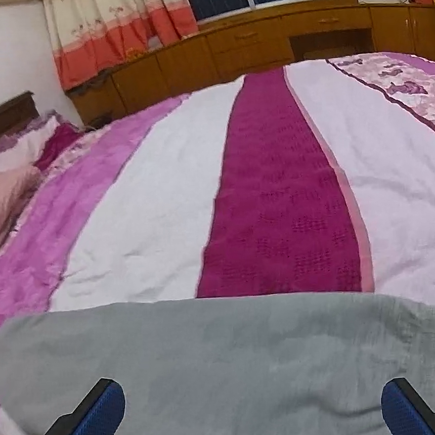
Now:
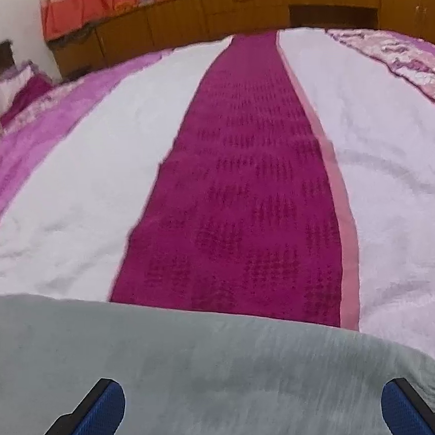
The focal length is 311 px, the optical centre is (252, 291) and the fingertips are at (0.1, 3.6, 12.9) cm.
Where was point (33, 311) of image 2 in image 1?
[128, 315]
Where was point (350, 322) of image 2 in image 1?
[369, 290]
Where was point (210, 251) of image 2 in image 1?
[268, 257]
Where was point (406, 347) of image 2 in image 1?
[407, 299]
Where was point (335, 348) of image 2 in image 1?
[360, 304]
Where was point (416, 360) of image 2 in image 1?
[414, 306]
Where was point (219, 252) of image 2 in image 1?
[274, 258]
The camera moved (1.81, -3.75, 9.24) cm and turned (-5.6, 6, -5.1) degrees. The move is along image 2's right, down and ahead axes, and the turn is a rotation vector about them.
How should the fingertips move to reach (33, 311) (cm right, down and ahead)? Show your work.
In image 1: (128, 315)
Lens distortion: too large to triangulate
Depth ≈ 22.5 cm
Right of the camera ≈ -19.4 cm
Down from the camera ≈ 1.8 cm
Offset = (right, down, depth) − fingertips = (-19.4, 1.8, 22.5) − (0.1, 3.6, 12.9) = (-19.5, -1.8, 9.6) cm
Between the fingers? no
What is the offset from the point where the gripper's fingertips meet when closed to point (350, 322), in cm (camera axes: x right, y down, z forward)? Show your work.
In image 1: (369, 290)
Lens distortion: small
Corrected for the turn = (369, 290) rotated by (5.6, -6, 5.1) degrees = (334, 269)
Shift in y = 269 − 322 = -53 px
Pixels from centre = 269 − 291 = -22 px
Depth = (focal length × move down − pixels from centre × move ahead) / shift = (311 × (-3.75) − (-22) × 9.24) / (-53) = (-1166.25 − (-203.28)) / (-53) = -962.97 / (-53) = 18.2 cm
Right of the camera ≈ 6.0 cm
Down from the camera ≈ 1.9 cm
Offset = (right, down, depth) − fingertips = (6.0, 1.9, 18.2) − (0.1, 3.6, 12.9) = (5.9, -1.7, 5.3) cm
Between the fingers? no
